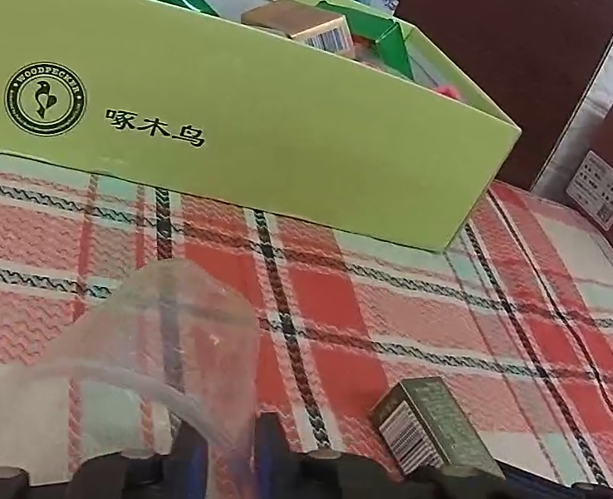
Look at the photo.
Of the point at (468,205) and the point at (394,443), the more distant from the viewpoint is the point at (468,205).
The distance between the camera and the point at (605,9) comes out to 46.3 cm.
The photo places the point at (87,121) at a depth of 25.4 cm.
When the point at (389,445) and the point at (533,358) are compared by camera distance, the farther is the point at (533,358).
